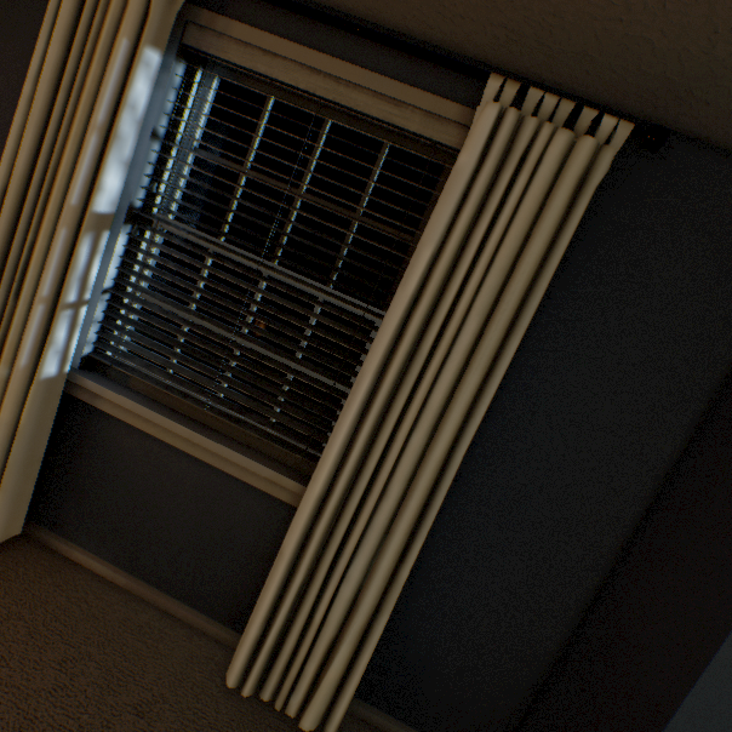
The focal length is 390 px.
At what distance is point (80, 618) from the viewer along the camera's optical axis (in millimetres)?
1521

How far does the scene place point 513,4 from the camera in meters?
1.10

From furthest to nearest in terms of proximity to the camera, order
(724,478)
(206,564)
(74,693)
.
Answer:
(206,564), (74,693), (724,478)

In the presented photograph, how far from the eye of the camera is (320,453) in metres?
1.55

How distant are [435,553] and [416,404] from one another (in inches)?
26.2

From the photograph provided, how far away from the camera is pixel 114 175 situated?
4.60ft

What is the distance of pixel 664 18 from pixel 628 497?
4.60 ft

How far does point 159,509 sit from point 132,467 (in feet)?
0.72

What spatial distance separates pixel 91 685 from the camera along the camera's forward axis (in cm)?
133

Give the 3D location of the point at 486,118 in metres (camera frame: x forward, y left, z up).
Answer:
(1.20, -0.36, 0.75)

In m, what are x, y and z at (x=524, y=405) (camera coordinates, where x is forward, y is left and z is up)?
(1.43, -0.58, -0.15)

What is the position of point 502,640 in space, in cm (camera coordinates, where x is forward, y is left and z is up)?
(151, -54, -108)

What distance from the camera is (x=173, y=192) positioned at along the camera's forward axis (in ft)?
5.44

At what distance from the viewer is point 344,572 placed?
148cm

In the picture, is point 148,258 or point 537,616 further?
point 148,258

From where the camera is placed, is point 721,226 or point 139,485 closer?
point 721,226

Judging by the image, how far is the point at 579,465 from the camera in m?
1.42

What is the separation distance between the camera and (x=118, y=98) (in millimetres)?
1362

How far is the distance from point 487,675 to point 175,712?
46.8 inches

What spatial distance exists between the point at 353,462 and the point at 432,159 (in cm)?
118

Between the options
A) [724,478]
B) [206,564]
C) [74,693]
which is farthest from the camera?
[206,564]

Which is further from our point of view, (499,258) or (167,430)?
(167,430)

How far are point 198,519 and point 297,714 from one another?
0.88 meters
